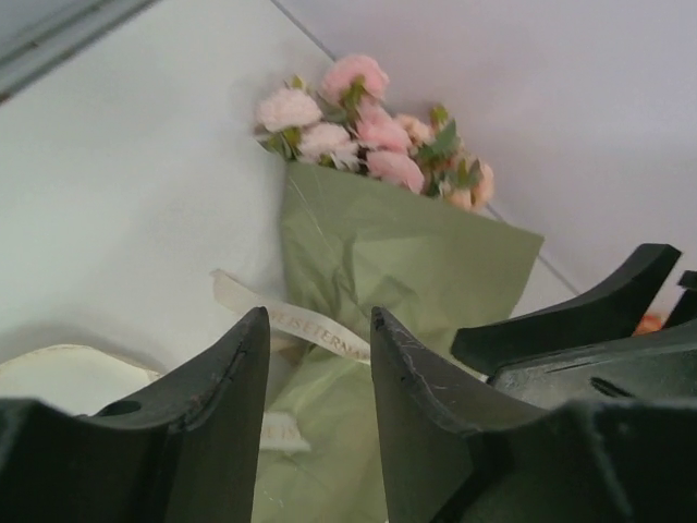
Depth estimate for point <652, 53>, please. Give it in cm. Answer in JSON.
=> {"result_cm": 52.6}
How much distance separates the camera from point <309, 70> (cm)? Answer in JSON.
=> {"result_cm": 59.6}
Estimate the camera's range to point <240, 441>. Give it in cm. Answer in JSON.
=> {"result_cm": 9.4}
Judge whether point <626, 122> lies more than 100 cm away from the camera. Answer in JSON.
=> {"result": false}
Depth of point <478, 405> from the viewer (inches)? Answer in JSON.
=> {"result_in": 2.9}
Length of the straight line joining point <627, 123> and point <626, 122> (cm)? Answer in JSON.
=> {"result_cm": 0.2}
